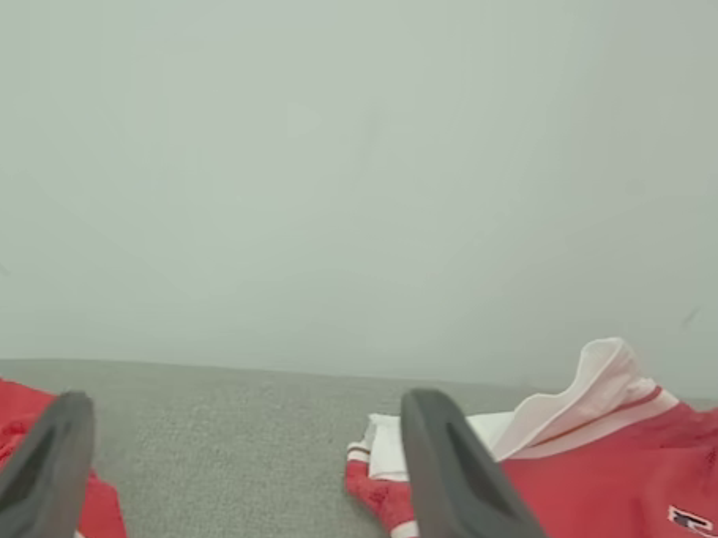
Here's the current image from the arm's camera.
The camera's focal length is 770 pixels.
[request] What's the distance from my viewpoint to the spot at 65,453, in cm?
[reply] Approx. 8.9 centimeters
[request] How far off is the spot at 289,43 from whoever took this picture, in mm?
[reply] Approx. 589 millimeters
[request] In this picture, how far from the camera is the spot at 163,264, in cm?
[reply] Approx. 63.2 centimeters
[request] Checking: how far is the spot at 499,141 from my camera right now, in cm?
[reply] Approx. 61.4 centimeters
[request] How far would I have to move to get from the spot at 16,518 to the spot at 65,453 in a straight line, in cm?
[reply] Approx. 1.3 centimeters
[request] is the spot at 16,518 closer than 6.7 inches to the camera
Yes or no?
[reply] Yes
